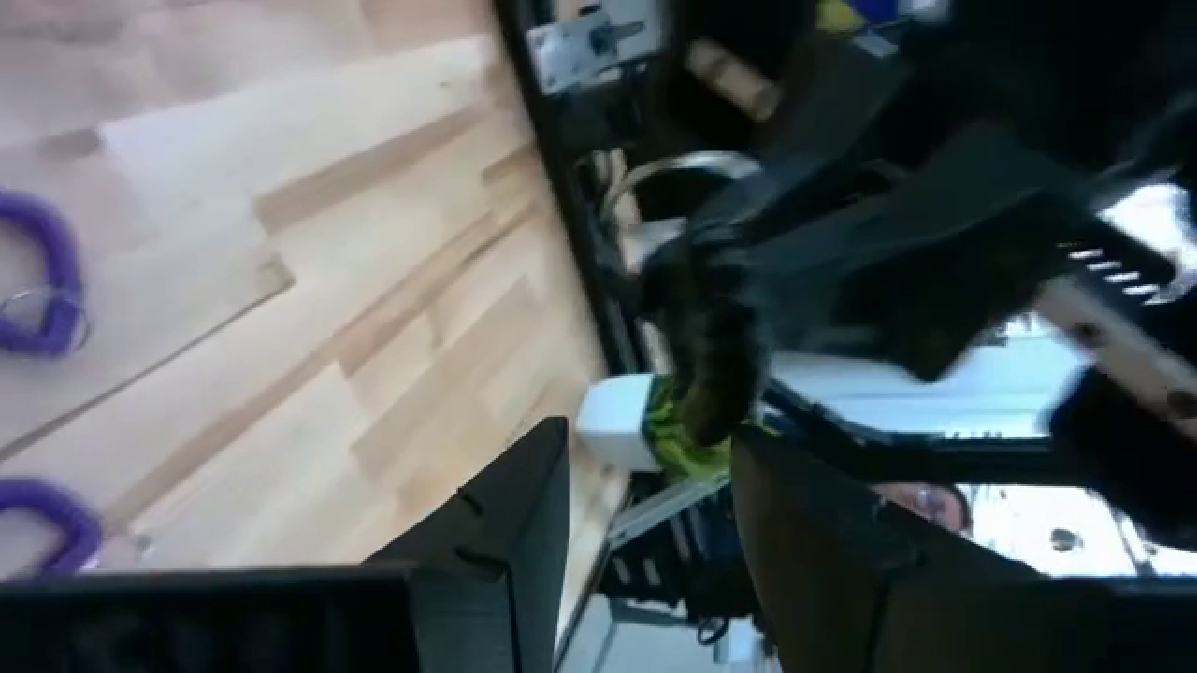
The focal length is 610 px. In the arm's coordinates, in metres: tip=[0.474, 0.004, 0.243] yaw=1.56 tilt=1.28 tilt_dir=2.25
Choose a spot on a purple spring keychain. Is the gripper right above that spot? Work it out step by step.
Purple spring keychain: at (47, 343)
Going straight down, the gripper lands: left of the image
Gap right in the image ≈ 0.002 m
Gap up in the image ≈ 0.047 m
Image right, in the arm's axes = (cos(yaw), sin(yaw)) = (cos(1.56), sin(1.56)) = (0.011, 1.000)
Image up, in the arm's axes = (-sin(yaw), cos(yaw)) = (-1.000, 0.011)
Move = gap right * image right + gap up * image up = 0.002 * (0.011, 1.000) + 0.047 * (-1.000, 0.011) = (-0.047, 0.003) m
Goal = tip + move = (0.474, 0.004) + (-0.047, 0.003) = (0.427, 0.007) m
Length of the move = sqrt((-0.047)^2 + 0.003^2) = 0.047 m
Lined up (within 0.02 m)? 0.047 >= 0.02, so no
